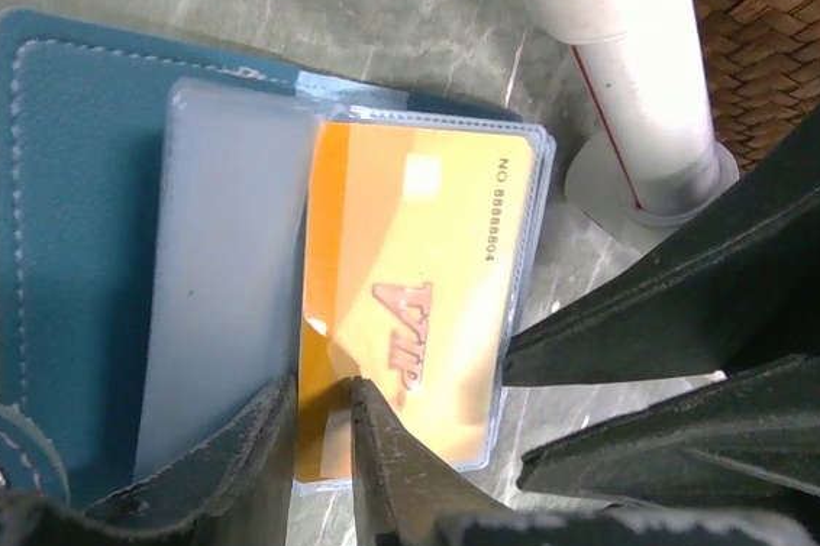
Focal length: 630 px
> Q: lateral offset of the orange-gold card located at (419, 189) from the end effector's fingertips.
A: 22 millimetres to the right
B: 22 millimetres to the left
A: 22 millimetres to the right
> Looking at this photo, what's the depth of the orange-gold card located at (419, 189)?
A: 257 millimetres
B: 142 millimetres
C: 465 millimetres
D: 843 millimetres
B: 142 millimetres
